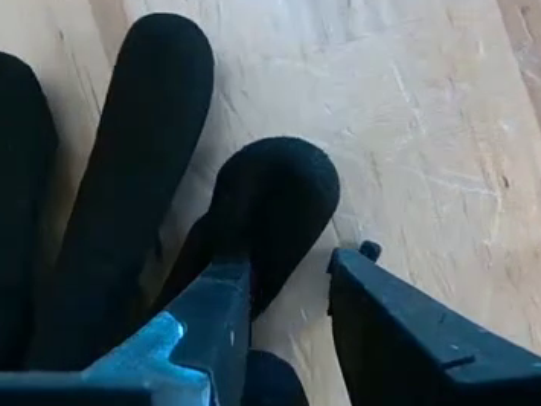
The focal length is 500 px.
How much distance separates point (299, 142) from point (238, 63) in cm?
2.4

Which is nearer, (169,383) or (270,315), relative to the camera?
(169,383)

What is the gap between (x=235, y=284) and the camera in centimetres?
8.5

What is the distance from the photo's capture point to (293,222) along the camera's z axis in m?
0.101

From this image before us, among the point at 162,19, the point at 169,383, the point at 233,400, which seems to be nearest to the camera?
the point at 169,383

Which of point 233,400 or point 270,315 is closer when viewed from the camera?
point 233,400

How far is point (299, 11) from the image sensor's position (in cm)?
11.0

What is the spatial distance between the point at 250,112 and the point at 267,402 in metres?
0.062

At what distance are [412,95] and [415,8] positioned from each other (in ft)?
0.063

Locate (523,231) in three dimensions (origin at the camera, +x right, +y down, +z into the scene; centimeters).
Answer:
(5.4, 0.6, 11.0)

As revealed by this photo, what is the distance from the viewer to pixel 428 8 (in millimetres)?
109

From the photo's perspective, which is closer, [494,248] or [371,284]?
[371,284]

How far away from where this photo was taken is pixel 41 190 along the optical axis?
0.105 metres

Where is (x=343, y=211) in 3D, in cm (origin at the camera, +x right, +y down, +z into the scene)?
(1.6, 0.2, 11.1)

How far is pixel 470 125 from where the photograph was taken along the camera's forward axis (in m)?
0.110

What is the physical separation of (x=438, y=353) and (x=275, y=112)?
2.55 inches

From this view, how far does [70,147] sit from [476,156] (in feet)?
0.300

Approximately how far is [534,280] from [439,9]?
0.204 ft

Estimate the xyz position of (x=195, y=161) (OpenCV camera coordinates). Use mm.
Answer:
(-17, -10, 112)

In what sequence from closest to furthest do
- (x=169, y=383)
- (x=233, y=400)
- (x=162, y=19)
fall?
1. (x=169, y=383)
2. (x=233, y=400)
3. (x=162, y=19)

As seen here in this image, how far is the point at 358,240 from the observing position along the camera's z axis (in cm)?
11.1

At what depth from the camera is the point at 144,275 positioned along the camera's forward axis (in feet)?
0.370

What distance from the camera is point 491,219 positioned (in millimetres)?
110
